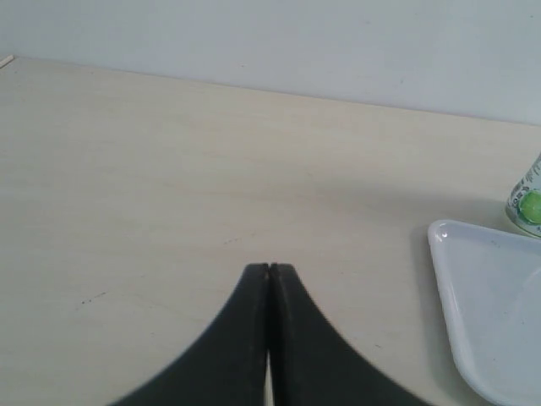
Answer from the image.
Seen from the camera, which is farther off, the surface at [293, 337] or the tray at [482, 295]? the tray at [482, 295]
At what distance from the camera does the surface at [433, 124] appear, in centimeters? about 65.0 cm
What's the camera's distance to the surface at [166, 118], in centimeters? about 55.6 cm
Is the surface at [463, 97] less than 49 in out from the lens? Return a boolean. true
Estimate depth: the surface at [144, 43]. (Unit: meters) about 0.644 m
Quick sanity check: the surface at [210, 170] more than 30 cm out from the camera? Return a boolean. true
